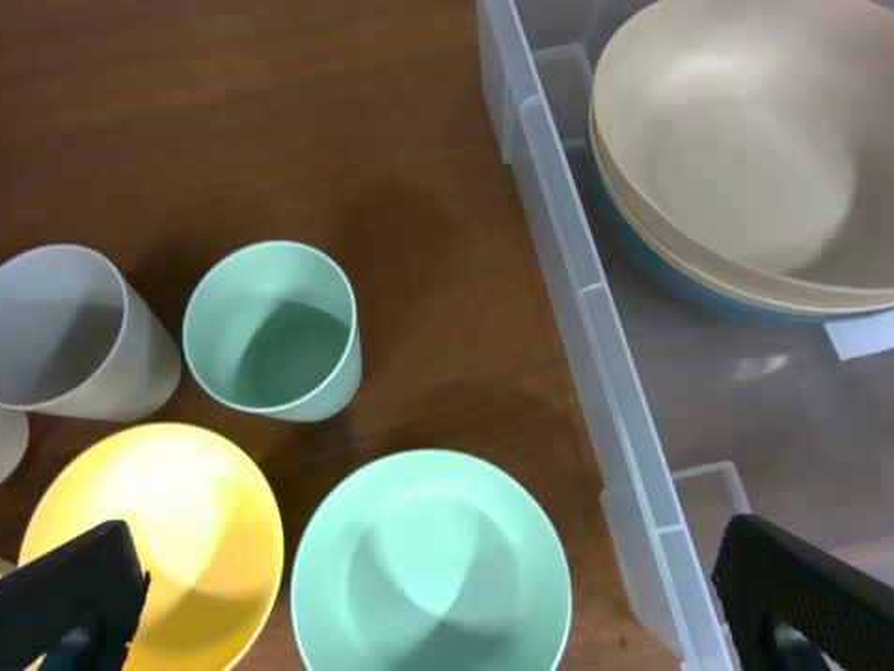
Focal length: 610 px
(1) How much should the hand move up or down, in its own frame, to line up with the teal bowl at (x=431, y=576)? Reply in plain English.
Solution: In tool coordinates, the vertical delta from the gripper's pointing axis to the teal bowl is 16.8 centimeters down.
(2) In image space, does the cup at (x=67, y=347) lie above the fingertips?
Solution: Yes.
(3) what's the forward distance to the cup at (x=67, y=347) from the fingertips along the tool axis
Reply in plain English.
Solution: Along the tool axis, the cup at (x=67, y=347) sits beyond the tool tip by 21.5 centimeters.
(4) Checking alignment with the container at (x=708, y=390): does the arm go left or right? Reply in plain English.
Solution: Horizontally, the container at (x=708, y=390) is offset from the gripper to the right.
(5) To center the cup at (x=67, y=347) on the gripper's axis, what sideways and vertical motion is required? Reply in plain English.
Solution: Aligning the claw with the cup at (x=67, y=347) in the gripper's own frame takes 19.6 centimeters to the left and 7.4 centimeters down.
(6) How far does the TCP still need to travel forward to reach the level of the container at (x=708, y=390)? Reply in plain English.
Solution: Depth-wise, along the approach, the container at (x=708, y=390) lies in front of the fingers by 21.2 centimeters.
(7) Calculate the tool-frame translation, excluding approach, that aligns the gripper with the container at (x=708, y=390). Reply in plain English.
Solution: The in-plane displacement from the gripper axis to the container at (x=708, y=390) amounts to 14.9 centimeters to the right and 9.8 centimeters down.
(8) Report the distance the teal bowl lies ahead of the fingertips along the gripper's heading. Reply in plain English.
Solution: The remaining forward travel before the fingers are even with the teal bowl is 14.8 centimeters.
